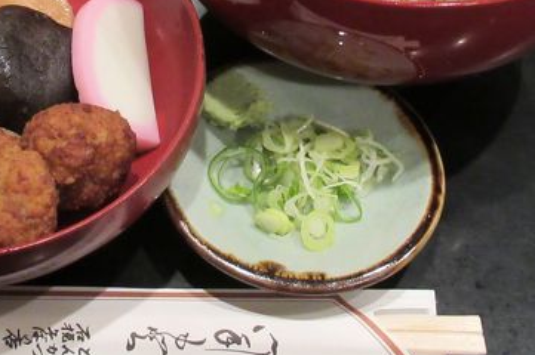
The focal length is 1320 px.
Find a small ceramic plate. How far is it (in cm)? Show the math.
Position in the image: (351, 243)
Opposite edges: (177, 222), (440, 169)
Size in the image = sqrt((440 - 177)^2 + (222 - 169)^2) = 268 px
Real size: about 9.3 cm
Depth = focal length * real size / size in the image = 1320 * 9.3 / 268 = 45.8 cm
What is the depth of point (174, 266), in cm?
45.6
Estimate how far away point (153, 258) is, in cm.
45.8
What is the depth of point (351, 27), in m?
0.439
